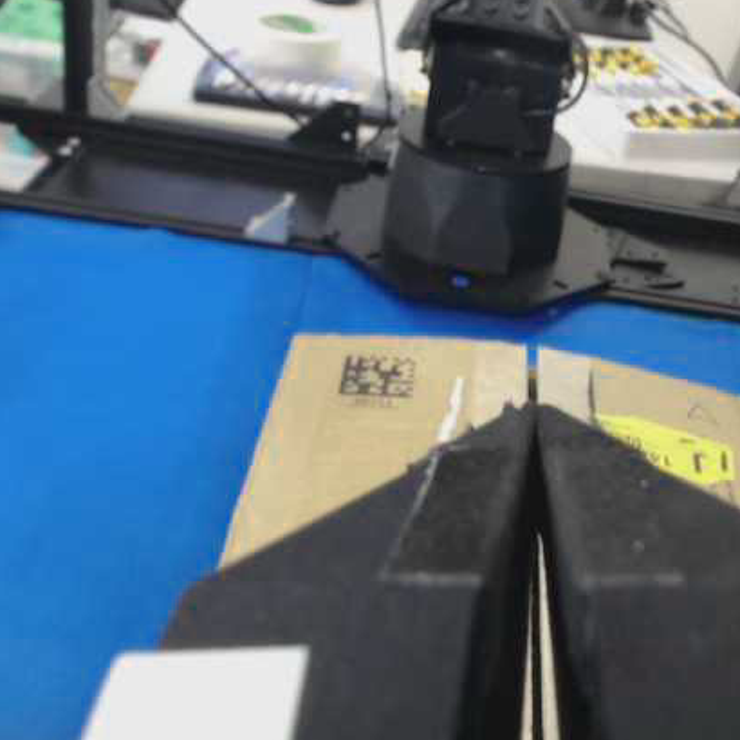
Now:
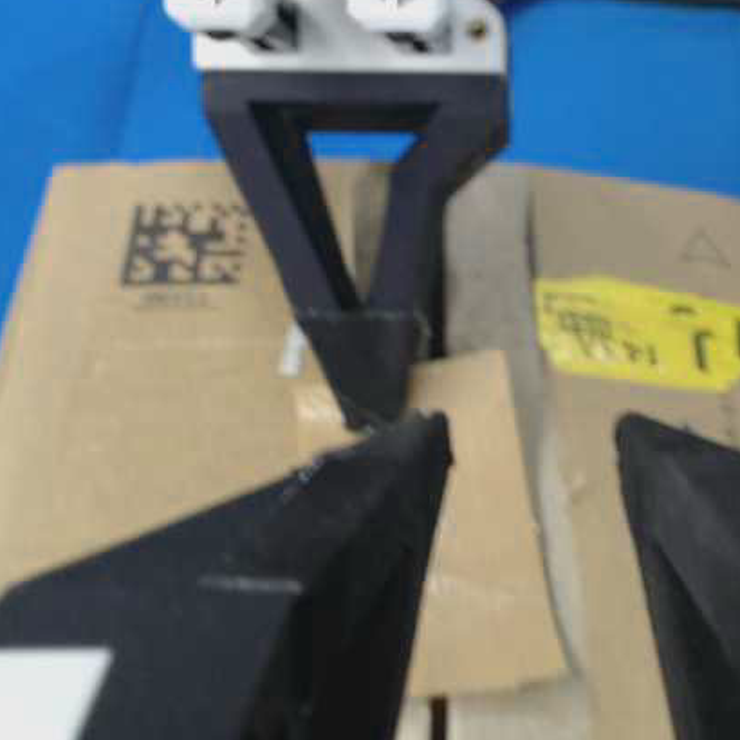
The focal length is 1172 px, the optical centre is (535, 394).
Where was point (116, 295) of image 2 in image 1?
[335, 398]
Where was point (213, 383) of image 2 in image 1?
[397, 445]
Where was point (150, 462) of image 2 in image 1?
[360, 478]
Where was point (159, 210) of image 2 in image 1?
[361, 359]
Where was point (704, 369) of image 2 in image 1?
[699, 471]
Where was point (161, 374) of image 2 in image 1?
[365, 438]
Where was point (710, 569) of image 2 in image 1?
on the gripper
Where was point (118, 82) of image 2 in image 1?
[286, 328]
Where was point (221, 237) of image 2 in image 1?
[399, 374]
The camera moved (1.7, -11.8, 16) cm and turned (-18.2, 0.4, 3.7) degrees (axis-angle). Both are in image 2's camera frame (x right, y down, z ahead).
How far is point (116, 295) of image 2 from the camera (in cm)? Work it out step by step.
Match in image 1: (335, 398)
Lens distortion: small
Corrected for the turn = (335, 398) rotated by (18.2, -0.4, -3.7) degrees = (305, 27)
Disparity in y = 27 - 295 = -268 px
Pixels from centre = 27 - 394 = -367 px
Depth = (focal length * move down - pixels from centre * move ahead) / disparity = (1172 * (-11.8) - (-367) * 16) / (-268) = (-13829.6 - (-5872)) / (-268) = -7957.6 / (-268) = 29.7 cm
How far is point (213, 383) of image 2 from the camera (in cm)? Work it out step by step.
Match in image 1: (397, 445)
Lens distortion: small
Corrected for the turn = (397, 445) rotated by (18.2, -0.4, -3.7) degrees = (375, 74)
Disparity in y = 74 - 383 = -309 px
Pixels from centre = 74 - 394 = -320 px
Depth = (focal length * move down - pixels from centre * move ahead) / disparity = (1172 * (-11.8) - (-320) * 16) / (-309) = (-13829.6 - (-5120)) / (-309) = -8709.6 / (-309) = 28.2 cm
